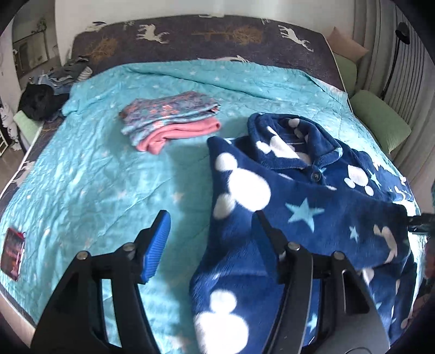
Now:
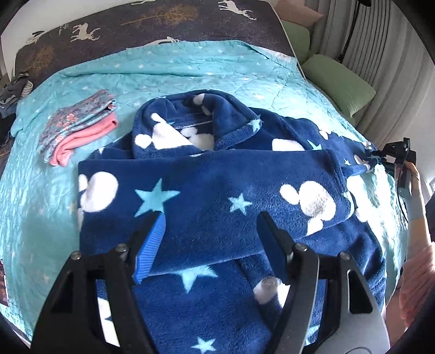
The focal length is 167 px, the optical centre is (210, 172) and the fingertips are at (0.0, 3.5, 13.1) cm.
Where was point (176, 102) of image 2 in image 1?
[274, 120]
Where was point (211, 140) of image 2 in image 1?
[308, 158]
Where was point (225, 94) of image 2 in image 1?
[314, 122]
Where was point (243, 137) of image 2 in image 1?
[333, 159]
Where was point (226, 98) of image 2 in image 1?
[316, 126]
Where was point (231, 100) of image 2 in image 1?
[319, 128]
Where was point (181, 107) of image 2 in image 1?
[278, 126]
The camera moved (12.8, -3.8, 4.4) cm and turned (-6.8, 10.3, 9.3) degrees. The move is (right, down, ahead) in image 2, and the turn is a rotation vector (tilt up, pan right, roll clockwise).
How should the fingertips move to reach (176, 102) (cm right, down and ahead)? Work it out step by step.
Match in image 1: (274, 120)
Lens distortion: too large to triangulate
Depth by eye ≈ 30.8 cm
Right of the camera ≈ -6.8 cm
Down from the camera ≈ -13.9 cm
Offset = (right, down, depth) − fingertips = (-6.8, -13.9, 30.8) − (0.0, 3.5, 13.1) = (-6.8, -17.4, 17.7) cm
Would the fingertips close on that exact spot? no
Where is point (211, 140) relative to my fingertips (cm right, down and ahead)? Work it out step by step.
Match in image 1: (308, 158)
Lens distortion: too large to triangulate
Depth by eye ≈ 26.9 cm
Right of the camera = (x − centre x) × depth ÷ focal length = (211 − 210) × 26.9 ÷ 167 = 0.2 cm
Down from the camera = (y − centre y) × depth ÷ focal length = (140 − 172) × 26.9 ÷ 167 = -5.2 cm
Offset = (right, down, depth) − fingertips = (0.2, -5.2, 26.9) − (0.0, 3.5, 13.1) = (0.2, -8.7, 13.8) cm
Would the fingertips close on that exact spot? no
